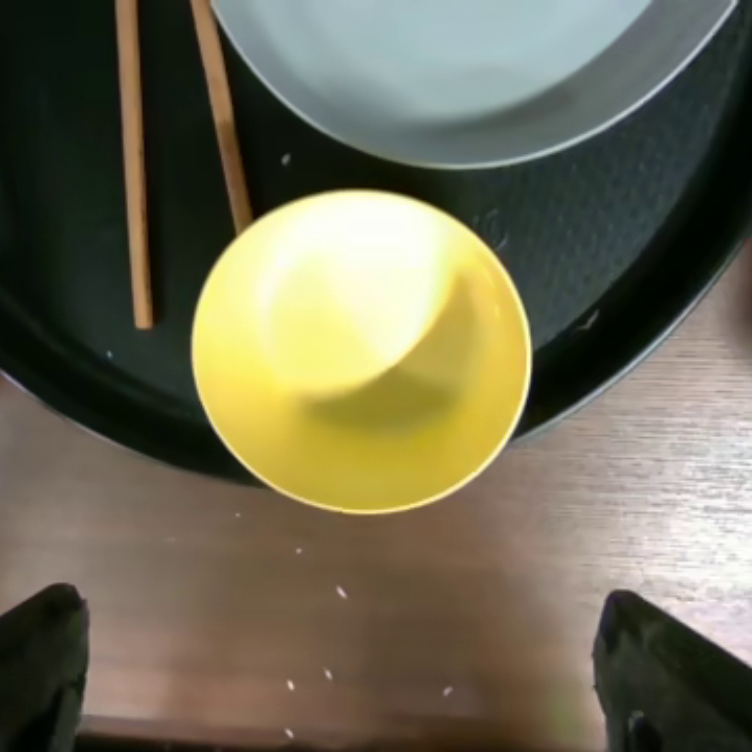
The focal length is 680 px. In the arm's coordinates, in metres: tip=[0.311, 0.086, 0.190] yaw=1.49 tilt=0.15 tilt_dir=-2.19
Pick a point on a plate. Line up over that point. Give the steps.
Plate: at (468, 74)
Going straight down, the gripper lands at: (399, 299)
Gap right in the image ≈ 0.022 m
Gap up in the image ≈ 0.082 m
Image right, in the arm's axes = (cos(yaw), sin(yaw)) = (cos(1.49), sin(1.49)) = (0.081, 0.997)
Image up, in the arm's axes = (-sin(yaw), cos(yaw)) = (-0.997, 0.081)
Move = gap right × image right + gap up × image up = 0.022 × (0.081, 0.997) + 0.082 × (-0.997, 0.081) = (-0.080, 0.029) m
Target = tip + move = (0.311, 0.086) + (-0.080, 0.029) = (0.231, 0.115) m
Distance to move = √((-0.080)² + 0.029²) = 0.085 m
Lined up to begin with (within 0.02 m)? 0.085 ≥ 0.02, so no
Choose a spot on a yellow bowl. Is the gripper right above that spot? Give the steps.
Yellow bowl: at (362, 347)
Going straight down, the gripper lands at: (399, 299)
Gap right in the image ≈ -0.014 m
Gap up in the image ≈ -0.022 m
Image right, in the arm's axes = (cos(yaw), sin(yaw)) = (cos(1.49), sin(1.49)) = (0.081, 0.997)
Image up, in the arm's axes = (-sin(yaw), cos(yaw)) = (-0.997, 0.081)
Move = gap right × image right + gap up × image up = -0.014 × (0.081, 0.997) + (-0.022) × (-0.997, 0.081) = (0.021, -0.016) m
Target = tip + move = (0.311, 0.086) + (0.021, -0.016) = (0.332, 0.070) m
Distance to move = √(0.021² + (-0.016)²) = 0.026 m
Lined up (within 0.02 m)? 0.026 ≥ 0.02, so no
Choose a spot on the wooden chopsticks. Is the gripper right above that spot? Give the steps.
Wooden chopsticks: at (130, 168)
Going straight down, the gripper lands at: (399, 299)
Gap right in the image ≈ -0.106 m
Gap up in the image ≈ 0.050 m
Image right, in the arm's axes = (cos(yaw), sin(yaw)) = (cos(1.49), sin(1.49)) = (0.081, 0.997)
Image up, in the arm's axes = (-sin(yaw), cos(yaw)) = (-0.997, 0.081)
Move = gap right × image right + gap up × image up = -0.106 × (0.081, 0.997) + 0.050 × (-0.997, 0.081) = (-0.058, -0.102) m
Target = tip + move = (0.311, 0.086) + (-0.058, -0.102) = (0.253, -0.016) m
Distance to move = √((-0.058)² + (-0.102)²) = 0.117 m
Lined up (within 0.02 m)? 0.117 ≥ 0.02, so no
